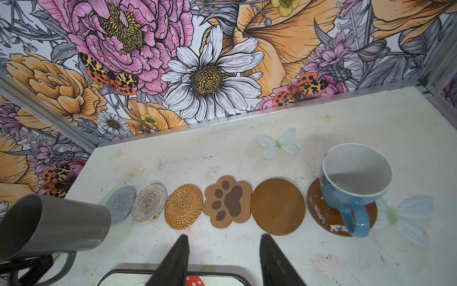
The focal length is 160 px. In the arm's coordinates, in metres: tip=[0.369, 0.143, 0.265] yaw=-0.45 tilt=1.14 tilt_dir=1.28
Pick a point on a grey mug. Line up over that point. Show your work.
Grey mug: at (54, 223)
Spot straight below the gripper: (267, 269)
Error right in the picture ≈ -0.270 m
Error up in the picture ≈ 0.047 m
Picture right, in the arm's axes = (cos(yaw), sin(yaw)) = (cos(-0.45), sin(-0.45)) = (0.900, -0.435)
Picture up, in the arm's axes = (-sin(yaw), cos(yaw)) = (0.435, 0.900)
Move = error right × picture right + error up × picture up = -0.270 × (0.900, -0.435) + 0.047 × (0.435, 0.900) = (-0.223, 0.160) m
Target = tip + move = (0.369, 0.143) + (-0.223, 0.160) = (0.146, 0.303) m
Distance to move = √((-0.223)² + 0.160²) = 0.274 m
Lined up before the move (within 0.02 m)? 0.274 ≥ 0.02, so no
